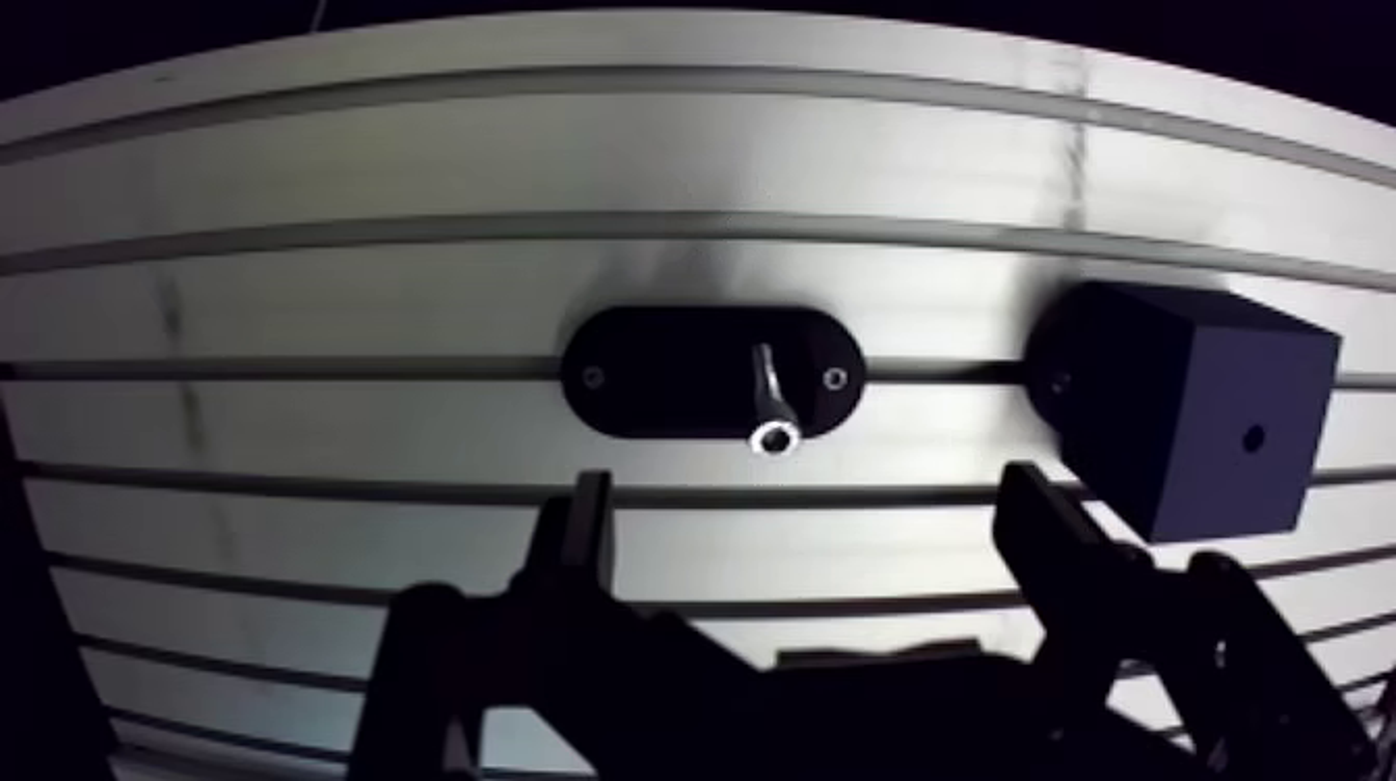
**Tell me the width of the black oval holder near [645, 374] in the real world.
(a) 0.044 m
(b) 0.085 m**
a

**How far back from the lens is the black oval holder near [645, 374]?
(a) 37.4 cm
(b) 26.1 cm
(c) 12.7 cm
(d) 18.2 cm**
b

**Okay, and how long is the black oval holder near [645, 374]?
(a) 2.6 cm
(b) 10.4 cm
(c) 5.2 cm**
b

